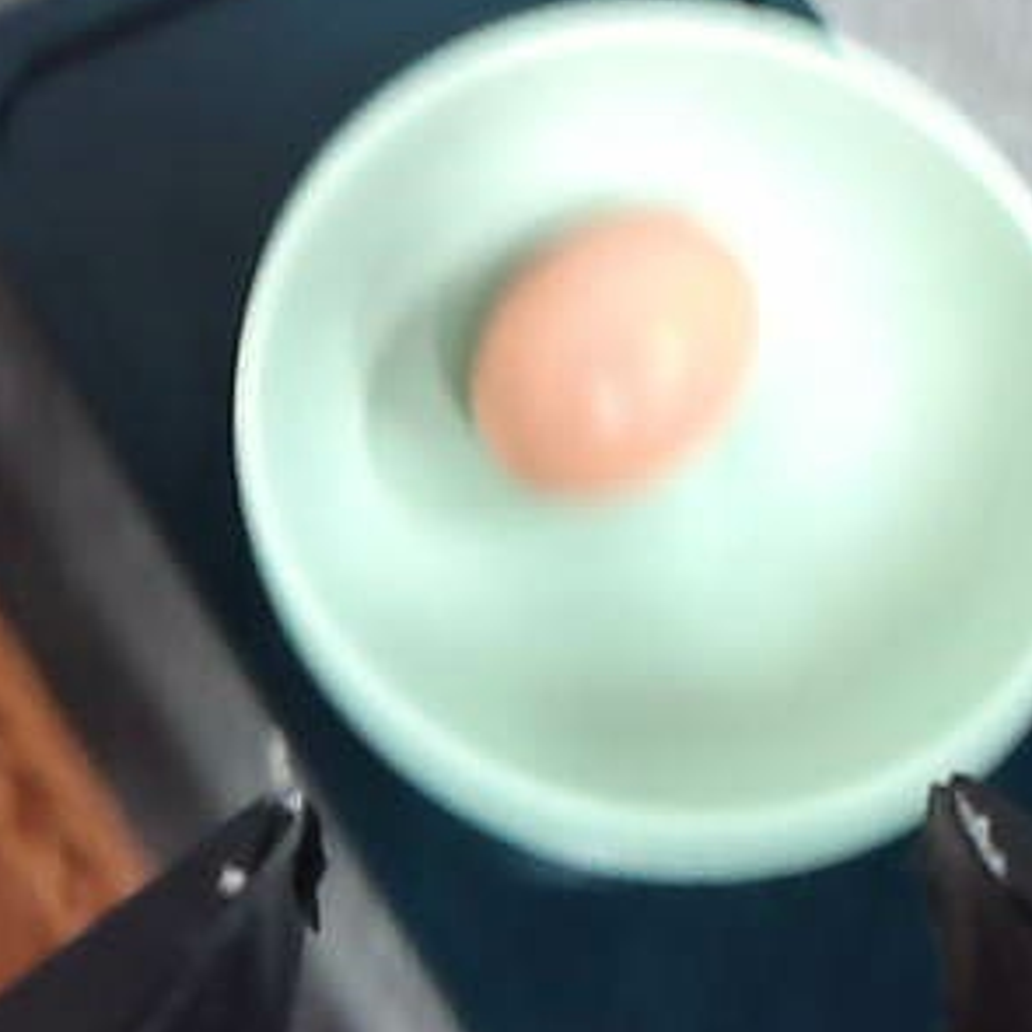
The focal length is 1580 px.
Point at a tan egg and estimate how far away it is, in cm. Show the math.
Pixel: (617, 337)
Edges: (502, 464), (720, 246)
Size in pixels = √((720 − 502)² + (464 − 246)²) = 308 px
Actual size ≈ 5.6 cm
Distance = focal length × actual size / size in pixels = 1580 × 5.6 / 308 = 28.7 cm
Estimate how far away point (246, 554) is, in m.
0.28
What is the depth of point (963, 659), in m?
0.26
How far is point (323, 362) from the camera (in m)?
0.26
